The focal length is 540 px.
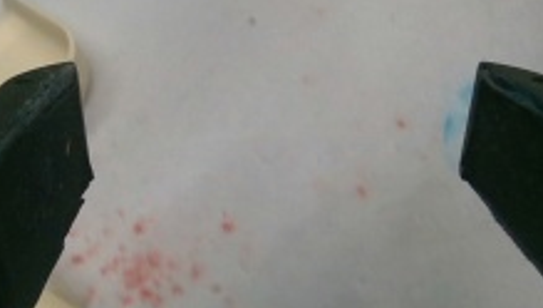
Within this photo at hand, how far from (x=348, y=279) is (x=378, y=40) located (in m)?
0.096

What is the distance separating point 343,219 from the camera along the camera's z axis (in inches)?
6.82

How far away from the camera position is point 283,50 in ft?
0.718

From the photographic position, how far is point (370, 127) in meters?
0.190

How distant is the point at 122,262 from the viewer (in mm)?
182

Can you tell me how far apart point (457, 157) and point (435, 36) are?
0.054m

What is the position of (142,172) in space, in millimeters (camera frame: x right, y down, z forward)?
(-49, 7, 201)

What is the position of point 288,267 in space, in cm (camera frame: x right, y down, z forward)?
(0.5, 3.5, 16.9)

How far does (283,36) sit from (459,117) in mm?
80

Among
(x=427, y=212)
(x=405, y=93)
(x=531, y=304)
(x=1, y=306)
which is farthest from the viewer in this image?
(x=405, y=93)

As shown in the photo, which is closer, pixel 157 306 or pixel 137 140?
pixel 157 306

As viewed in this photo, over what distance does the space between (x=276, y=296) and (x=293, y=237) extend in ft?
0.065

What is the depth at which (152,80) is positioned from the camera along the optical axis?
227mm

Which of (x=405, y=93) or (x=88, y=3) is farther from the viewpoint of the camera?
(x=88, y=3)

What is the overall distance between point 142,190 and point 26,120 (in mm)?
114

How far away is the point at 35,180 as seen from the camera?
0.087 metres

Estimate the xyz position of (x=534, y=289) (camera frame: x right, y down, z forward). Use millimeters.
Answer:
(71, 37, 150)

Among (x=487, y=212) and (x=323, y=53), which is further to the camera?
(x=323, y=53)

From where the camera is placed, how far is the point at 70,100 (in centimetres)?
10.1

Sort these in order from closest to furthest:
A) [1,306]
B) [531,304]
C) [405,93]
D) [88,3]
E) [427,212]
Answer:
[1,306] → [531,304] → [427,212] → [405,93] → [88,3]

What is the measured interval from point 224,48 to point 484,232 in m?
0.126

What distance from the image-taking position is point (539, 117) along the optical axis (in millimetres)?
70

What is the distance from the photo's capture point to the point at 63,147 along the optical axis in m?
0.098
